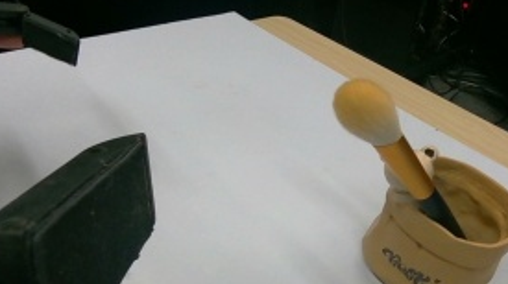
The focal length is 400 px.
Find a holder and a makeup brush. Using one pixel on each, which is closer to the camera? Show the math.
Holder: at (433, 266), depth ≈ 23.0 cm
Makeup brush: at (364, 109), depth ≈ 16.7 cm
Comparison: 16.7 < 23.0
Closer: makeup brush
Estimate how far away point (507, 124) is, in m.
1.69
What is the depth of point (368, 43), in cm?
173.7
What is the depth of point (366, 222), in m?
0.32
